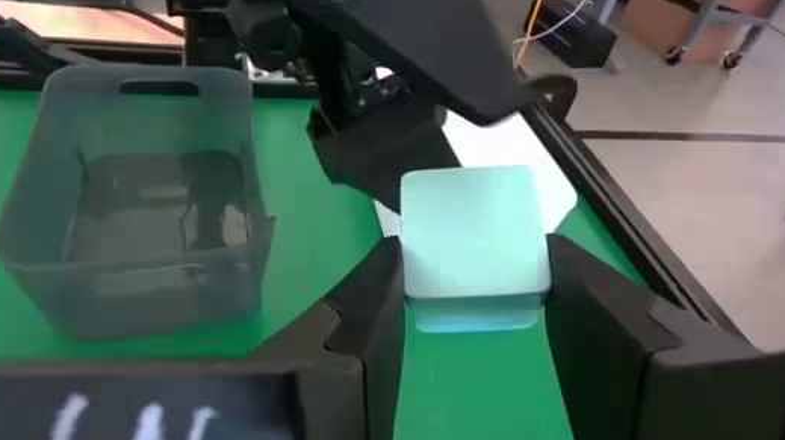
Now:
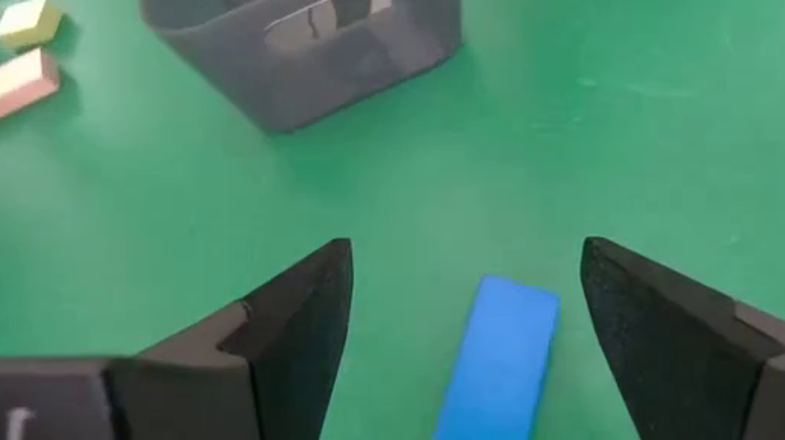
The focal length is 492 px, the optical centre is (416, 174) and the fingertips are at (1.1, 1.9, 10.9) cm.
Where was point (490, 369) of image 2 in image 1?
out of view
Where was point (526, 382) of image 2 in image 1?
out of view
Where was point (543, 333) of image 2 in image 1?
out of view
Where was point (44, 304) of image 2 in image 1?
out of view
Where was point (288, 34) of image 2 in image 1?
[112, 284]
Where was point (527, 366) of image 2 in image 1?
out of view
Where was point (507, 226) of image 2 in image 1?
out of view
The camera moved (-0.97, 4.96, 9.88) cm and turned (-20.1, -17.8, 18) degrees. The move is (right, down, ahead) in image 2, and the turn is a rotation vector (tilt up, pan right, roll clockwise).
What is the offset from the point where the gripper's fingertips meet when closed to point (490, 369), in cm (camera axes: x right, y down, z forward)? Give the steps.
In image 1: out of view, so can't triangulate
Depth by eye ≈ 16.4 cm
Right of the camera = (x - centre x) × depth / focal length = (490 - 416) × 16.4 / 492 = 2.5 cm
Down from the camera = (y - centre y) × depth / focal length = (369 - 174) × 16.4 / 492 = 6.5 cm
Offset = (right, down, depth) - fingertips = (2.5, 6.5, 16.4) - (1.1, 1.9, 10.9) = (1.4, 4.6, 5.5) cm
Is that point where the fingertips would close? no
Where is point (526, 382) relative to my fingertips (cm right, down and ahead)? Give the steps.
In image 1: out of view, so can't triangulate
Depth by eye ≈ 16.0 cm
Right of the camera = (x - centre x) × depth / focal length = (526 - 416) × 16.0 / 492 = 3.6 cm
Down from the camera = (y - centre y) × depth / focal length = (382 - 174) × 16.0 / 492 = 6.8 cm
Offset = (right, down, depth) - fingertips = (3.6, 6.8, 16.0) - (1.1, 1.9, 10.9) = (2.5, 4.9, 5.1) cm
Is that point where the fingertips would close? no
